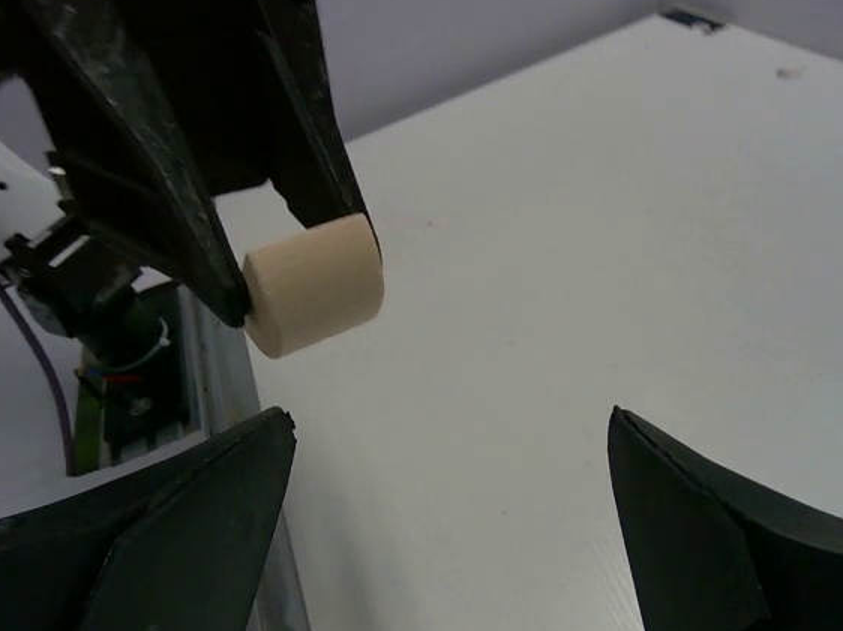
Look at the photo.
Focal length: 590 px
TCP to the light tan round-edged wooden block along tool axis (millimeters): 18
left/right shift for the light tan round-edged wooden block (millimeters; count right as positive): -31
